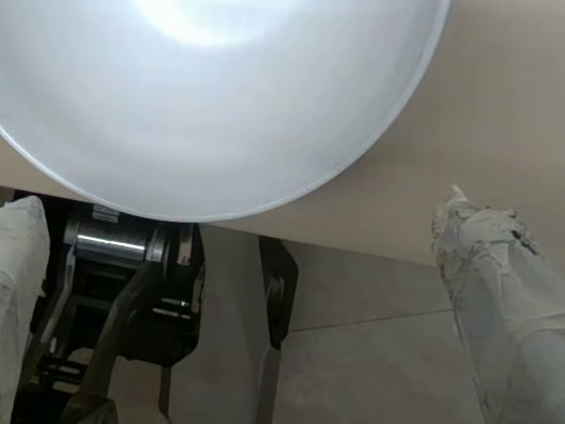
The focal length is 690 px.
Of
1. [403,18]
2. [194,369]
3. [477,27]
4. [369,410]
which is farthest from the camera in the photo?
[369,410]

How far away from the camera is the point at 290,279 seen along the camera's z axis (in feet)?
3.570

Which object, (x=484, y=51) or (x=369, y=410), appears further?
(x=369, y=410)

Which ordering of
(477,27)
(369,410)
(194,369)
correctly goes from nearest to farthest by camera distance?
(477,27) → (194,369) → (369,410)

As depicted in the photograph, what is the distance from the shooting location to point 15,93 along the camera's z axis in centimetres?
16.7

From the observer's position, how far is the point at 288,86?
18.3 centimetres

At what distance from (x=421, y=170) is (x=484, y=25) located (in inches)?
1.66

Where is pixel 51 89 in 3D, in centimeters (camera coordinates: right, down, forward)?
(-6.0, -3.2, 17.5)

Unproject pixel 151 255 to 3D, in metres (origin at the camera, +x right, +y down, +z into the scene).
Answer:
(-0.212, 0.070, 1.086)

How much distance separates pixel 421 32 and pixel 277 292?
3.173 ft

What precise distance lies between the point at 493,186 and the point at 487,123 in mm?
19

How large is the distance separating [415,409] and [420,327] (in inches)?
7.93

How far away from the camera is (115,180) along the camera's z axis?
0.172 meters

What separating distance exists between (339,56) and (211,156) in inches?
1.59

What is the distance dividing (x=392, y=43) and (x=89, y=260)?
40.22 inches

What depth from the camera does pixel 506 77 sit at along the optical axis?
0.633 ft

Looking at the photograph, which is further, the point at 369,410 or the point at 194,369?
the point at 369,410

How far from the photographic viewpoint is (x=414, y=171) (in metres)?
0.207

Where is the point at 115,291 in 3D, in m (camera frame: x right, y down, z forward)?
(-0.271, 0.129, 1.081)

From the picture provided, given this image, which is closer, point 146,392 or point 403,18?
point 403,18

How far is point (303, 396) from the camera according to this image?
4.679ft

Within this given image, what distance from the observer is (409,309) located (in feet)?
4.285

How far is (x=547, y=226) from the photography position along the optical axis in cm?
21.0
